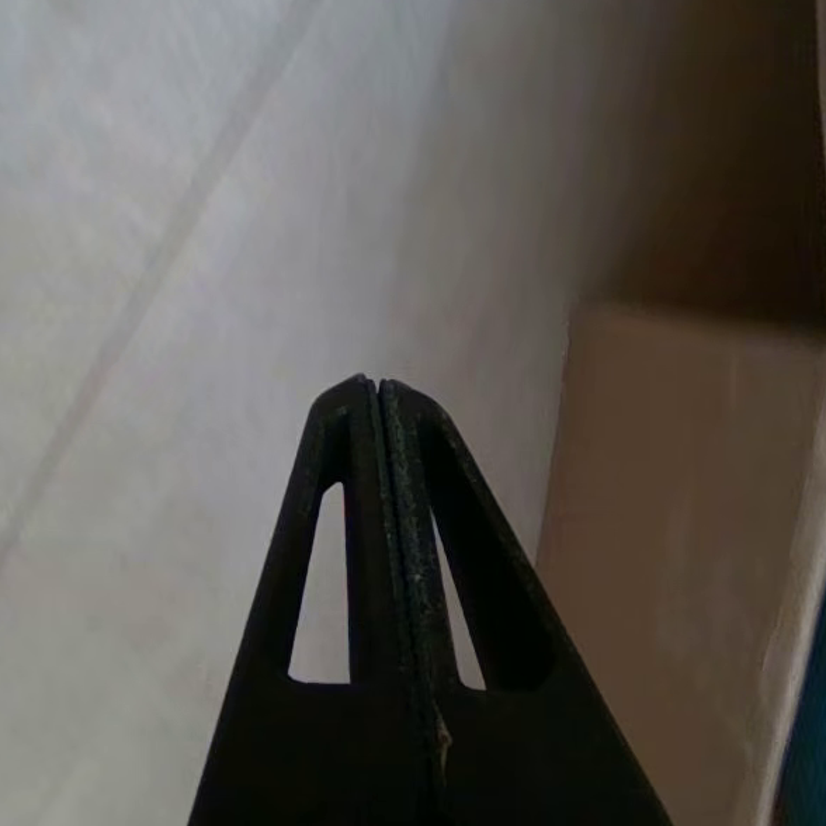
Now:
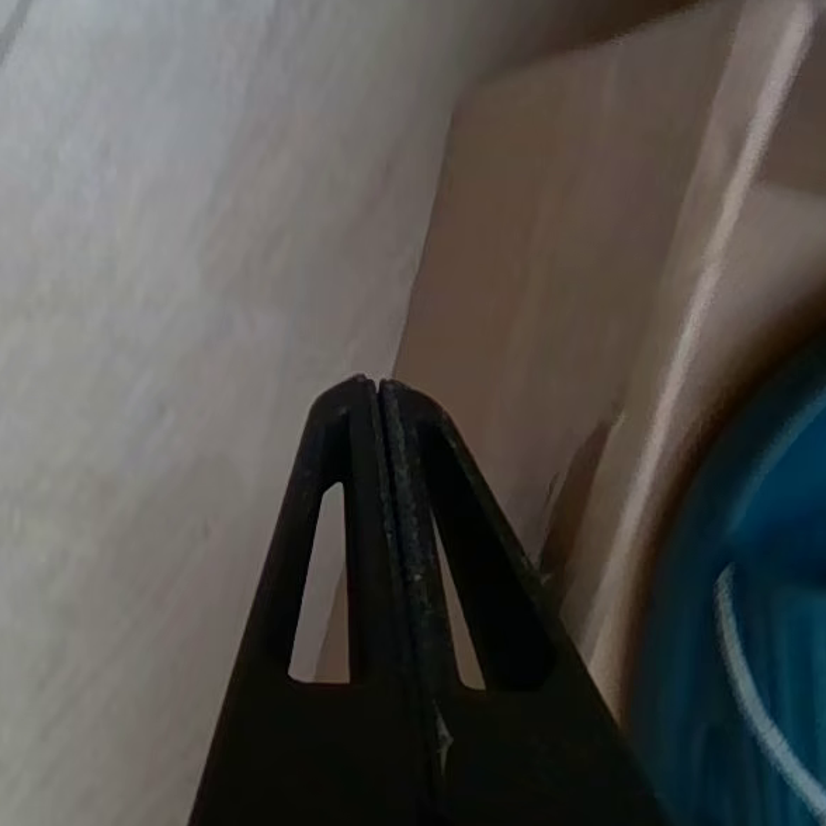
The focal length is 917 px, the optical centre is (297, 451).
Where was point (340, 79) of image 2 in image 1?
[447, 258]
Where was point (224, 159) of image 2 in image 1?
[350, 323]
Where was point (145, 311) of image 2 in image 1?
[282, 446]
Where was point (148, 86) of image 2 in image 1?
[288, 265]
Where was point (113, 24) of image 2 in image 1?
[261, 217]
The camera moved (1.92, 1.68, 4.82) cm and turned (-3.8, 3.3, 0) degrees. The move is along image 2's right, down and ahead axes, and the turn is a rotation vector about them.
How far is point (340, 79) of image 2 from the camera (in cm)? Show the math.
Same point in image 1: (447, 258)
Lens distortion: small
With the camera's turn undone = (447, 258) rotated by (3.8, -3.3, 0) degrees = (395, 195)
Disparity in y = 195 - 79 = 116 px
Pixels from centre = 195 - 451 = -256 px
Depth = (focal length * move down - pixels from centre * move ahead) / disparity = (917 * 1.68 - (-256) * 4.82) / 116 = (1540.56 - (-1233.92)) / 116 = 2774.48 / 116 = 23.9 cm
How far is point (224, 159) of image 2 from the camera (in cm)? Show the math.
Same point in image 1: (350, 323)
Lens distortion: small
With the camera's turn undone = (350, 323) rotated by (3.8, -3.3, 0) degrees = (297, 261)
Disparity in y = 261 - 159 = 102 px
Pixels from centre = 261 - 451 = -190 px
Depth = (focal length * move down - pixels from centre * move ahead) / disparity = (917 * 1.68 - (-190) * 4.82) / 102 = (1540.56 - (-915.8)) / 102 = 2456.36 / 102 = 24.1 cm
